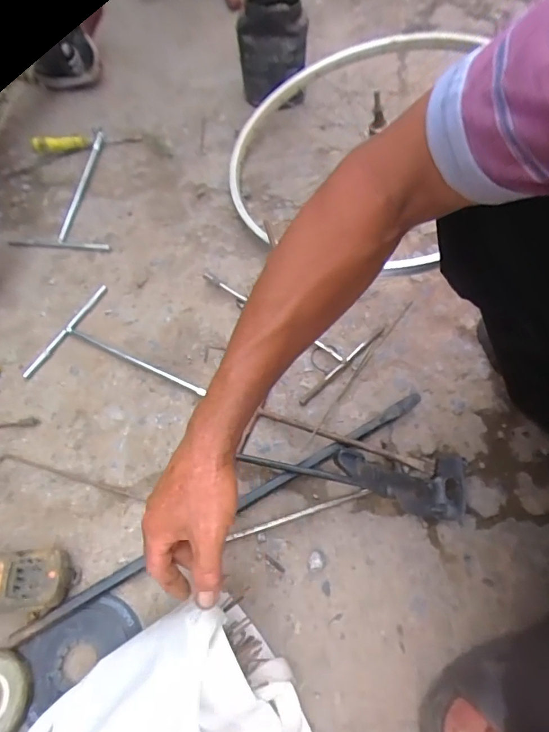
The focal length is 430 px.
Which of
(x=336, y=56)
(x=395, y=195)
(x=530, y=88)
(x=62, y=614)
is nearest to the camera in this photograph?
(x=530, y=88)

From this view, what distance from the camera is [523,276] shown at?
386 mm

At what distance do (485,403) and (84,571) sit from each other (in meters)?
0.562

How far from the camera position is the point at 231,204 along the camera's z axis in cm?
80.3

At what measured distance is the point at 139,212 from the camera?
2.631 ft

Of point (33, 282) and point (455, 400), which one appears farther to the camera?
point (33, 282)

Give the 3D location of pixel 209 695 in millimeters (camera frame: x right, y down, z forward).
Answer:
(-56, 283, 373)

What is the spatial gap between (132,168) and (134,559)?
71.9 cm

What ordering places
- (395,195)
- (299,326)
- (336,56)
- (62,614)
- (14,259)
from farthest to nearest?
(336,56), (14,259), (62,614), (299,326), (395,195)

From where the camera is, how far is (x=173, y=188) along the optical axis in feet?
2.729

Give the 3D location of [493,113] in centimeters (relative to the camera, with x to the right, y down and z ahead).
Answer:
(11.5, -13.3, 22.9)

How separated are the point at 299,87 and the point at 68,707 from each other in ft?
3.466

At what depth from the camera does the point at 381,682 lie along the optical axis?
1.494 ft

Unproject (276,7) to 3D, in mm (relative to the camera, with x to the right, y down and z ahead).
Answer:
(4, -702, 849)

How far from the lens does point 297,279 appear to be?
316mm

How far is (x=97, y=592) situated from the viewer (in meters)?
0.481

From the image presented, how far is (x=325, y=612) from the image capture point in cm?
48.8

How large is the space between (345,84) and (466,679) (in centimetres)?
107.3

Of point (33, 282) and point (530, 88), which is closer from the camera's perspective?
point (530, 88)

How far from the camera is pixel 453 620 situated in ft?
1.572

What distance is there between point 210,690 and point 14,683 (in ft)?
0.752

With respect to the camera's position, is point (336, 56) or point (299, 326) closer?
point (299, 326)

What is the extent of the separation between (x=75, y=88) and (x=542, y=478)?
1.160 m
